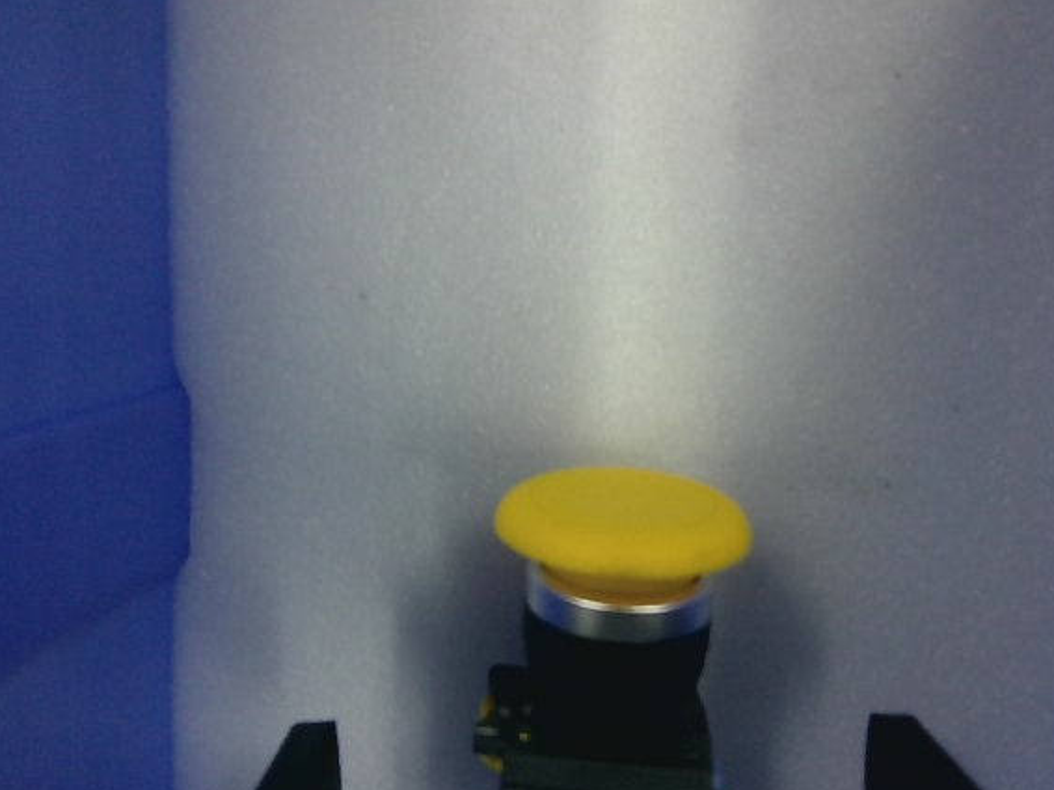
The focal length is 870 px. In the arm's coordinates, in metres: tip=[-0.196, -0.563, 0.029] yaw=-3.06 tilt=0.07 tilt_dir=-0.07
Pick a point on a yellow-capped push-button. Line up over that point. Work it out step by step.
Yellow-capped push-button: at (619, 632)
Going straight down, the gripper lands at: (598, 738)
Gap right in the picture ~ 0.004 m
Gap up in the picture ~ 0.031 m
Picture right, in the arm's axes = (cos(yaw), sin(yaw)) = (cos(-3.06), sin(-3.06)) = (-0.997, -0.082)
Picture up, in the arm's axes = (-sin(yaw), cos(yaw)) = (0.082, -0.997)
Move = gap right * picture right + gap up * picture up = 0.004 * (-0.997, -0.082) + 0.031 * (0.082, -0.997) = (-0.001, -0.031) m
Goal = tip + move = (-0.196, -0.563) + (-0.001, -0.031) = (-0.197, -0.594) m
Length of the move = sqrt((-0.001)**2 + (-0.031)**2) = 0.031 m
Lined up before moving (within 0.02 m)? 0.031 >= 0.02, so no
